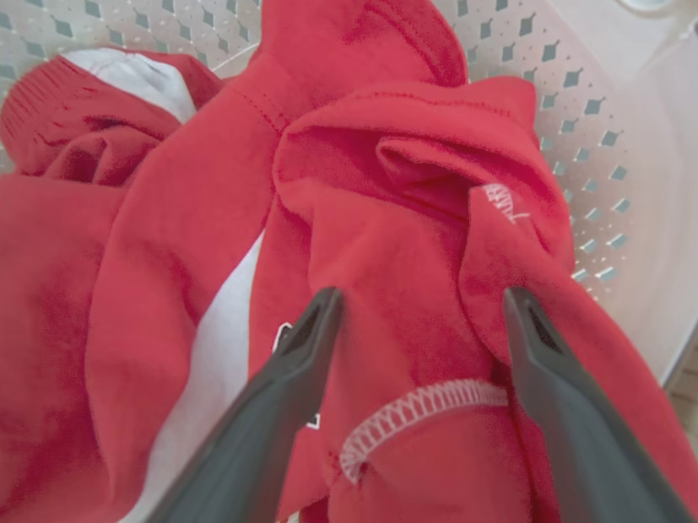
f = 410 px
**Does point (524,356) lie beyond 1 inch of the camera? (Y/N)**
Y

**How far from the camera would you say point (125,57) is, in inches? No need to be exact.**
About 7 inches

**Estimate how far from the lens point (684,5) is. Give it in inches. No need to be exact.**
About 4 inches

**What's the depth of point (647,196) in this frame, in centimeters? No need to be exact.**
About 11 centimeters

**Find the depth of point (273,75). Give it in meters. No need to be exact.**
About 0.17 meters

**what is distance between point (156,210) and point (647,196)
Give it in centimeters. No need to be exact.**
About 17 centimeters

